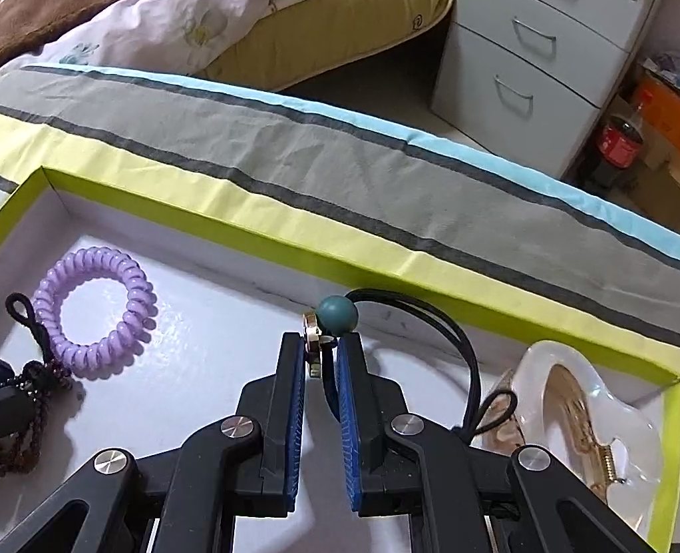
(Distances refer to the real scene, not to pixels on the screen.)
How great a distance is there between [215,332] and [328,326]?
46 mm

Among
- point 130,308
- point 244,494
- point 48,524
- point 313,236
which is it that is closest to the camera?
point 48,524

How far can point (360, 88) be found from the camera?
95.6 cm

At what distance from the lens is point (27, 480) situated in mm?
104

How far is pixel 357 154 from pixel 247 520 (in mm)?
163

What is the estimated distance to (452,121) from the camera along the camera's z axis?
94.8 centimetres

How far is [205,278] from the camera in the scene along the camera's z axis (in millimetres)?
151

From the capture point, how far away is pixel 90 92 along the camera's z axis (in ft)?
0.685

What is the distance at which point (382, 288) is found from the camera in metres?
0.129

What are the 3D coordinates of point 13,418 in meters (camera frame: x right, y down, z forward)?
(-0.104, 0.049, 0.096)

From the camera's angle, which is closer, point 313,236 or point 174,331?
point 174,331

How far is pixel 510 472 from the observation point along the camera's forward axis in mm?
70

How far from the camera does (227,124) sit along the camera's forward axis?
7.74 inches

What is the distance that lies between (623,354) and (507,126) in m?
0.856

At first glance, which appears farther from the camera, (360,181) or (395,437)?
(360,181)

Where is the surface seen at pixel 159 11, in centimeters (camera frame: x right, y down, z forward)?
(-21.3, -31.2, 37.8)

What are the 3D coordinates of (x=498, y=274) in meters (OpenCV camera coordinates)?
(0.067, 0.000, 0.165)

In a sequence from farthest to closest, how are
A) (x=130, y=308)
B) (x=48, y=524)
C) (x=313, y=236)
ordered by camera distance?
(x=313, y=236) > (x=130, y=308) > (x=48, y=524)

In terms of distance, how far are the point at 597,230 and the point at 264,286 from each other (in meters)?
0.168

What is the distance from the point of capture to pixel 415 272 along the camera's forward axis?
163 millimetres

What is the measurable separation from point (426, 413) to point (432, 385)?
1.0 cm

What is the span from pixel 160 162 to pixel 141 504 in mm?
163

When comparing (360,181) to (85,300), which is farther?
(360,181)
